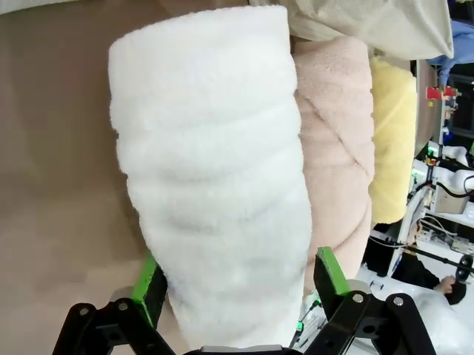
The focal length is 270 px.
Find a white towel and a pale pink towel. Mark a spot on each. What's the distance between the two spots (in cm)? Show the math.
White towel: at (204, 115), depth ≈ 7.8 cm
Pale pink towel: at (333, 69), depth ≈ 16.5 cm
Gap across the image ≈ 9.4 cm
Depth gap = 16.5 - 7.8 = 8.7 cm
Distance = sqrt(gap across the image^2 + depth gap^2) = sqrt(9.4^2 + 8.7^2) = 12.8 cm
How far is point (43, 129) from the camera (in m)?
0.101
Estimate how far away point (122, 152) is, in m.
0.089
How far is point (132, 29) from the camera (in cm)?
12.0
